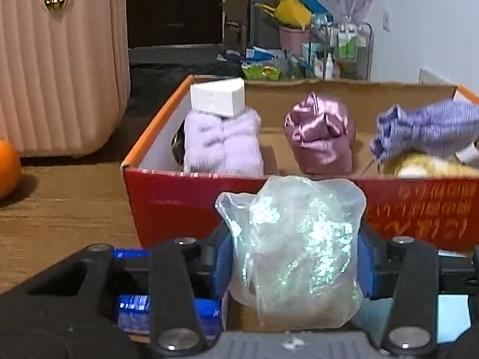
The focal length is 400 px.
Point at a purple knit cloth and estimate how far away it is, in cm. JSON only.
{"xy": [445, 128], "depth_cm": 28.1}
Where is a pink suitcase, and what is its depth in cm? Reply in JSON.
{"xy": [8, 37], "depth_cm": 30.0}
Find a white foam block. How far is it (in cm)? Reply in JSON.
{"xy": [222, 99], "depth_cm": 28.7}
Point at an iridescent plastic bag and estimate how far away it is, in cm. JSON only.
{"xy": [296, 230], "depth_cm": 12.8}
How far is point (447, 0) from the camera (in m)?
1.272
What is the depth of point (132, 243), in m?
0.270
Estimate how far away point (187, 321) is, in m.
0.064
